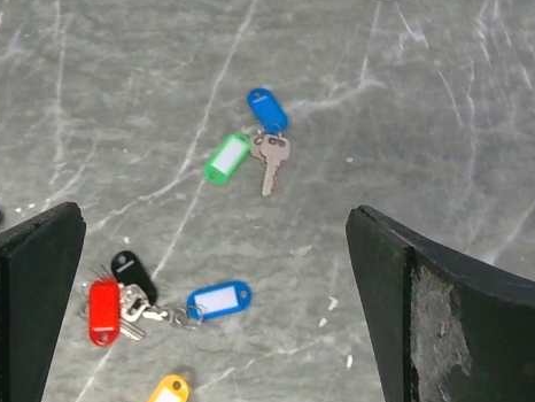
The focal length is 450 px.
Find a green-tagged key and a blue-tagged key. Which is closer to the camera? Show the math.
Green-tagged key: at (234, 149), depth ~ 37.5 cm
Blue-tagged key: at (226, 299), depth ~ 33.5 cm
Comparison: 33.5 < 37.5
Closer to the camera: blue-tagged key
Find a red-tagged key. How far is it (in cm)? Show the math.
Pixel: (103, 302)
Edge pixels: (104, 277), (104, 346)
Span in pixels = 346 - 277 = 69 px
True span ~ 4.9 cm
Depth = focal length * true span / span in pixels = 450 * 4.9 / 69 = 32.0 cm
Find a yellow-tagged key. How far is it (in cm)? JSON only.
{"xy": [168, 400], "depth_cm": 30.7}
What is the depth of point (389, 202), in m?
0.361
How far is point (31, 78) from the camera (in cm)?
40.6
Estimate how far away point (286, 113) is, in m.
0.389
